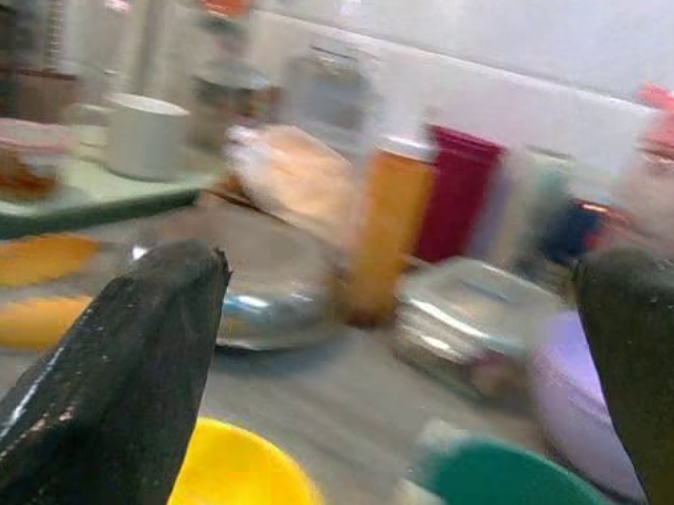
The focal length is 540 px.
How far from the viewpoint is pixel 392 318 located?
48.3cm

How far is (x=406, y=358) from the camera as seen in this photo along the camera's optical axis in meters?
0.431

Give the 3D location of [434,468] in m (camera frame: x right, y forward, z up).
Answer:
(0.036, 0.201, -0.080)

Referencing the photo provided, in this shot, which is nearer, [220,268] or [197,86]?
[220,268]

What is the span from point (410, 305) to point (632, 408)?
0.326 m

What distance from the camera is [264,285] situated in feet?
1.263

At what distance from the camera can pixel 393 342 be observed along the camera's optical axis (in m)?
0.452

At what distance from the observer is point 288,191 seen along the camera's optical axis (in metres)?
0.492

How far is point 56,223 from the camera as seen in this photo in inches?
19.77

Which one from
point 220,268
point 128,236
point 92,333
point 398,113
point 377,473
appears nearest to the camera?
point 92,333

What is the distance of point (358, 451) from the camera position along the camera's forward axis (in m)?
0.323

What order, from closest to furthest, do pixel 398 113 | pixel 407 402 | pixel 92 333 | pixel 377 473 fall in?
pixel 92 333 < pixel 377 473 < pixel 407 402 < pixel 398 113

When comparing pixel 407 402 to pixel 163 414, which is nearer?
pixel 163 414

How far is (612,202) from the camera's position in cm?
43.1

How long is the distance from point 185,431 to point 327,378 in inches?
12.30

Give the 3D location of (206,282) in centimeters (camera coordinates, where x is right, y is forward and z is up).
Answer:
(-2.1, 8.7, -0.5)

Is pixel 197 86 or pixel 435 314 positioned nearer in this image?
pixel 435 314

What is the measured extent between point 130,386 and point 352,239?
39.8cm

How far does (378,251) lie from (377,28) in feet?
1.420

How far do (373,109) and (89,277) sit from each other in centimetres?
46.9

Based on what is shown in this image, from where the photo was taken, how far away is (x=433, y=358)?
16.10 inches

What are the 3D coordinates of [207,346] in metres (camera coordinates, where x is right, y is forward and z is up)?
(-0.021, 0.090, -0.015)

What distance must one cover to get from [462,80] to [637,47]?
8.06 inches
